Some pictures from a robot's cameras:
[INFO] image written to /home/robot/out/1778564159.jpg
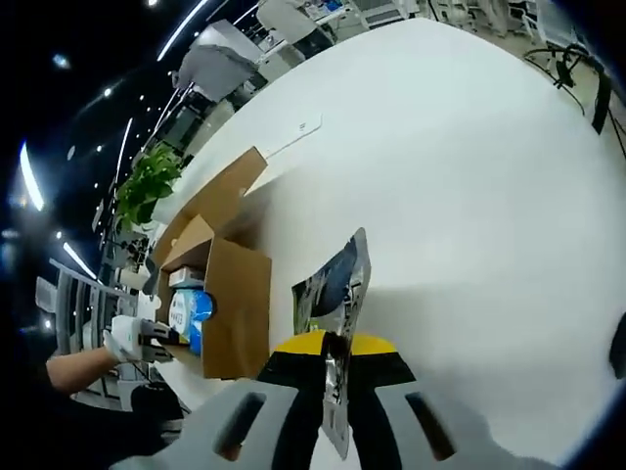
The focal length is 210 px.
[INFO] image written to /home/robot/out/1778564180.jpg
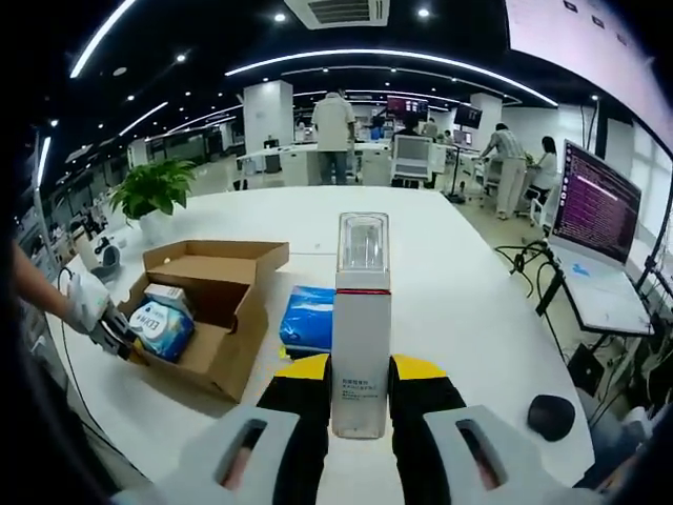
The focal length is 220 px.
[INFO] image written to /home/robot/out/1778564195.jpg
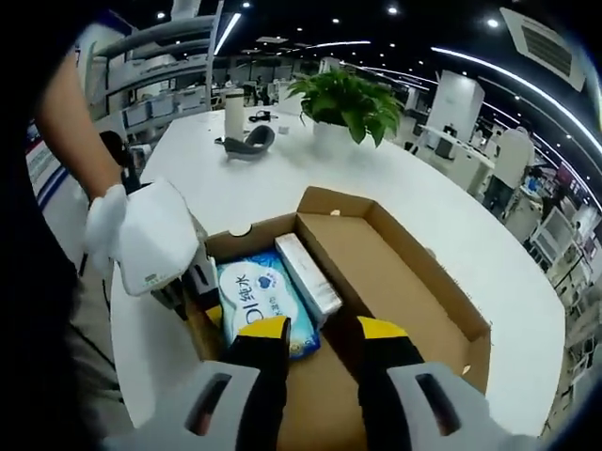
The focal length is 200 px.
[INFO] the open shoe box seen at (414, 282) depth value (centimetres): 25.5
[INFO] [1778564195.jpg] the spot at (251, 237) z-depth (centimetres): 23.7
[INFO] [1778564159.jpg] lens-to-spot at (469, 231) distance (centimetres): 15.3
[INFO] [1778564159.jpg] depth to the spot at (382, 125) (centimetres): 25.1
